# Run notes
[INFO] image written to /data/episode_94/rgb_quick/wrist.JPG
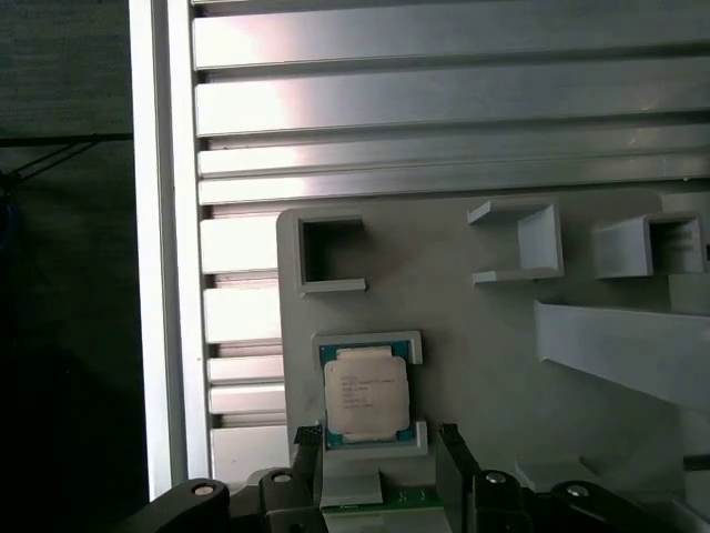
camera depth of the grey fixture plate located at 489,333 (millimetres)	244
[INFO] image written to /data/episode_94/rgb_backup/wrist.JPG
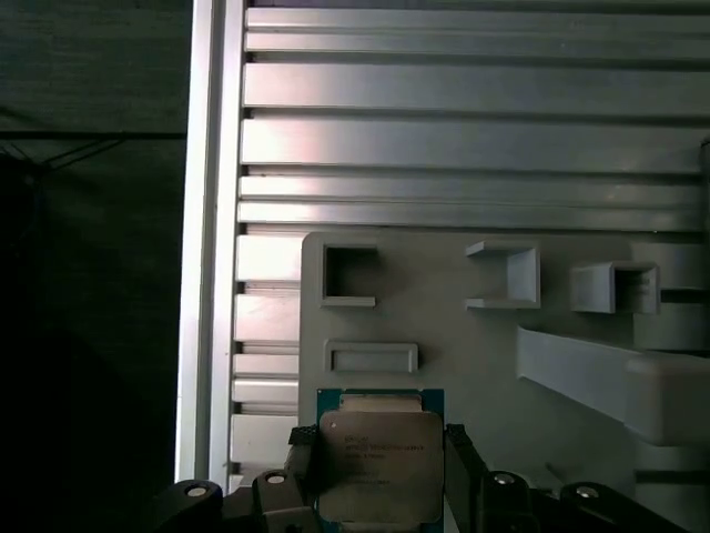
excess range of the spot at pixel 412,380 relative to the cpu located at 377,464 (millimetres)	134
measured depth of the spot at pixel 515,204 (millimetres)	297
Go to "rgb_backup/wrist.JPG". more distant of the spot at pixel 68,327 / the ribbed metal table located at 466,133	spot at pixel 68,327
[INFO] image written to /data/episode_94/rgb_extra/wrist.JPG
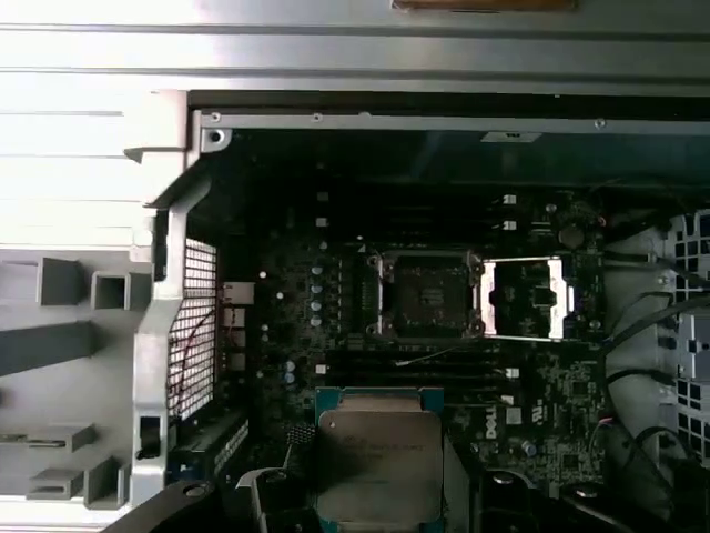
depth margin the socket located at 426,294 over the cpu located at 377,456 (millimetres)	205
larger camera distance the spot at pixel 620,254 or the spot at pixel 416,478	spot at pixel 620,254
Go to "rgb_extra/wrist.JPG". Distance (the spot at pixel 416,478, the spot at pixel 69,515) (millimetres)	366
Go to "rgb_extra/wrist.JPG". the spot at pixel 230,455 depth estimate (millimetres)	292
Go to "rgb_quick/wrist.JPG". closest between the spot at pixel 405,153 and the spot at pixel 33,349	spot at pixel 405,153
